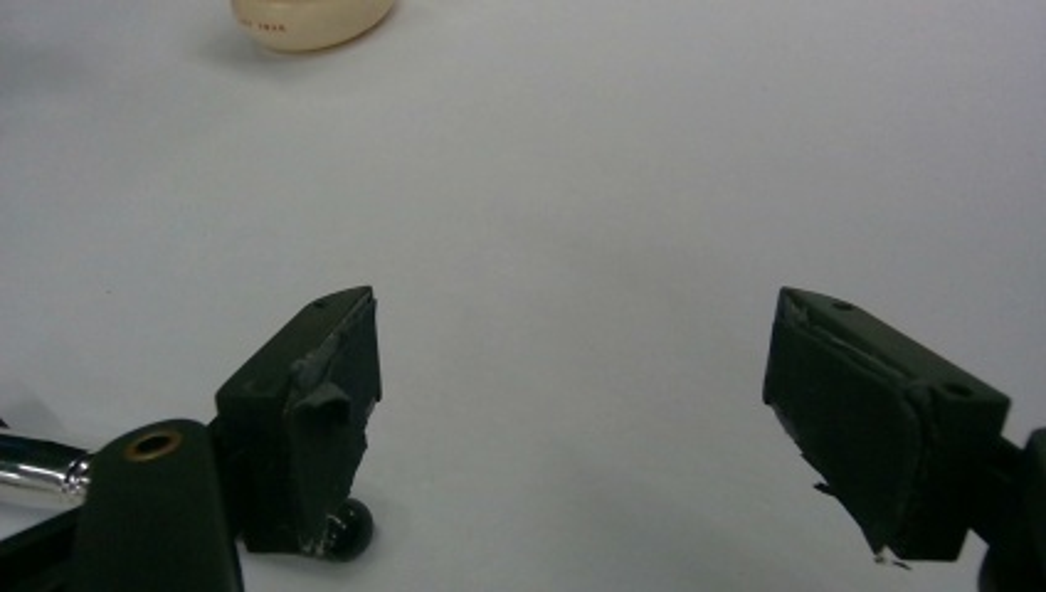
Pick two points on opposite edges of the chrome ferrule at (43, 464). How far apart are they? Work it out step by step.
Physical size ≈ 2.0 cm
Opposite edges: (37, 507), (47, 441)
Apparent size = √((47 - 37)² + (507 - 441)²) = 67 px
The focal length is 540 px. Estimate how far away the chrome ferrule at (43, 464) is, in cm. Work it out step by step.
Distance = focal length × physical size / apparent size = 540 × 2.0 / 67 = 16.1 cm
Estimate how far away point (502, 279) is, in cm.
20.4
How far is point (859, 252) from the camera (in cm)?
19.3
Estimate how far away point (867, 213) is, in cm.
20.4
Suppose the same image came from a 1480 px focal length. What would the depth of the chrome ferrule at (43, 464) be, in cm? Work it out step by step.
Distance = focal length × physical size / apparent size = 1480 × 2.0 / 67 = 44.2 cm
